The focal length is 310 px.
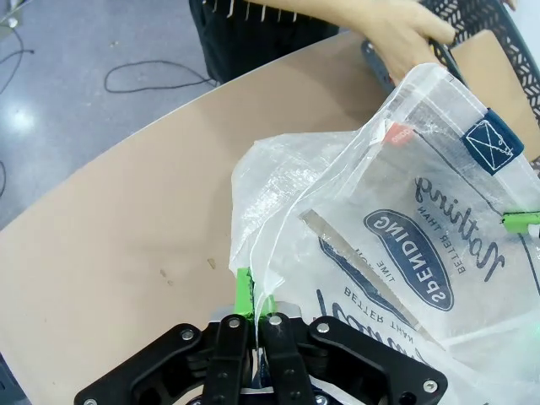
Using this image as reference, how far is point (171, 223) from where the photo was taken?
35.2 cm

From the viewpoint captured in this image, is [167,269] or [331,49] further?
[331,49]

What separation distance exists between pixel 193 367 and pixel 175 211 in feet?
0.911

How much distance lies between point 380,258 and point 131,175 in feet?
0.984

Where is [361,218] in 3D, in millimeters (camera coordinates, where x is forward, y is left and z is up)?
(262, -81, -10)

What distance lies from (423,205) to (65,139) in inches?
59.88

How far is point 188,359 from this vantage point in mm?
93

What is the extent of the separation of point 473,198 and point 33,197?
162.8 centimetres

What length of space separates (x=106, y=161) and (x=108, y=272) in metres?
0.141

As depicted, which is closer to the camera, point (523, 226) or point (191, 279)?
point (523, 226)

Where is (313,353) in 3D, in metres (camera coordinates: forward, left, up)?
(0.097, -0.015, -0.051)

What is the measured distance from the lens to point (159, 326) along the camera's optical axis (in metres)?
0.332

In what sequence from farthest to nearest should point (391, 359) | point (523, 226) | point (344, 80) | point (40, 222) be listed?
point (344, 80) > point (40, 222) > point (523, 226) > point (391, 359)

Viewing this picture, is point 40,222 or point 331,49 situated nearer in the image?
point 40,222

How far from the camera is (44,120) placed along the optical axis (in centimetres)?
122.7

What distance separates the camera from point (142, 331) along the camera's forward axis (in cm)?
32.9

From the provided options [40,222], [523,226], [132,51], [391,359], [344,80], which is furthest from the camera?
[132,51]

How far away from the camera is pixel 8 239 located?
1.044 feet

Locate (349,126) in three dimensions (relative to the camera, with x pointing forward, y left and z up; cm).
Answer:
(39.5, -10.8, 10.9)

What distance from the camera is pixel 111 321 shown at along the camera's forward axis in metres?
0.325

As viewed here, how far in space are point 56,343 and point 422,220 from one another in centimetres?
46.2

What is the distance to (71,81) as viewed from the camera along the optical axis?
1.270 m

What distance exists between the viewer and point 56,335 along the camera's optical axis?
0.311 metres
